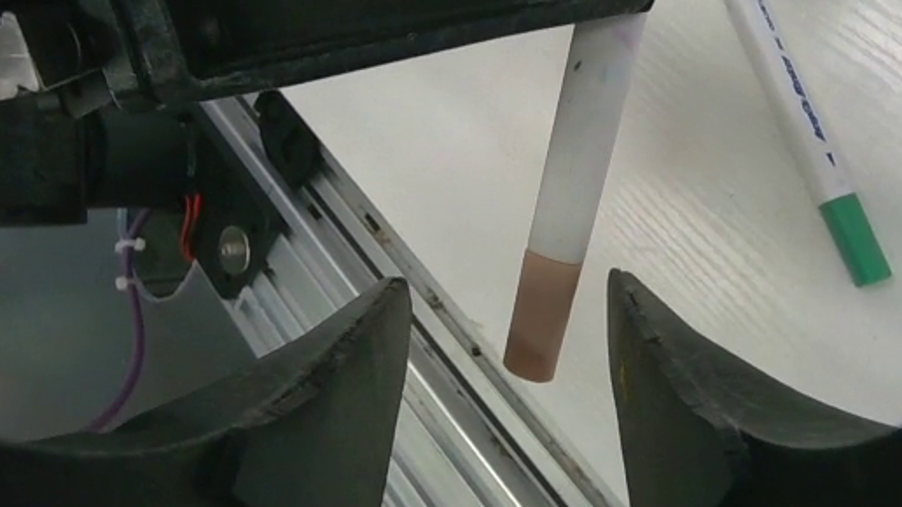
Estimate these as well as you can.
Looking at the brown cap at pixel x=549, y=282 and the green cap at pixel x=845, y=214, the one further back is the green cap.
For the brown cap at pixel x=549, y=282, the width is 11mm.
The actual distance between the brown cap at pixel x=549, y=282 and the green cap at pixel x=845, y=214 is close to 129mm.
